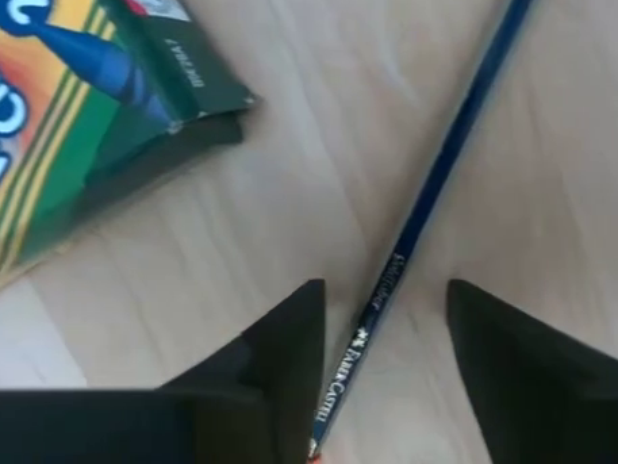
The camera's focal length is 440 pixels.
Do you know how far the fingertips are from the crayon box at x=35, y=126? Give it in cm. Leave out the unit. 8.3
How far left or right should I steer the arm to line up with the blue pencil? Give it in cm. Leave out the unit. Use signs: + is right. 1.4
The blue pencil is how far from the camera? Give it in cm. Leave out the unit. 9.8
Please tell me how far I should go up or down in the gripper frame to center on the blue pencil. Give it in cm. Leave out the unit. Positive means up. 3.7
